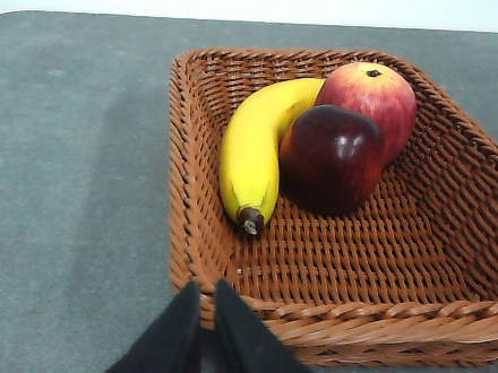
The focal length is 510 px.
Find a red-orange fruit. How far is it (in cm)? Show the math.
Position in the image: (369, 95)
Edge pixels: (337, 68), (407, 137)
Size in pixels = sqrt((407 - 337)**2 + (137 - 68)**2) = 98 px
True size ~ 6.7 cm
Depth = focal length * true size / size in pixels = 510 * 6.7 / 98 = 34.9 cm
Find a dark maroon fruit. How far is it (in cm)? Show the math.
Position in the image: (332, 157)
Edge pixels: (309, 210), (350, 110)
Size in pixels = sqrt((350 - 309)**2 + (210 - 110)**2) = 108 px
True size ~ 6.6 cm
Depth = focal length * true size / size in pixels = 510 * 6.6 / 108 = 31.2 cm
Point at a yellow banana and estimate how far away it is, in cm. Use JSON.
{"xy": [255, 150], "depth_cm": 31.4}
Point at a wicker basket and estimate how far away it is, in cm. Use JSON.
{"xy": [369, 318], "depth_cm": 19.2}
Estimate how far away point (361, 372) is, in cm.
24.2
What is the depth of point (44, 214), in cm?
33.2
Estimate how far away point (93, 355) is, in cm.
24.3
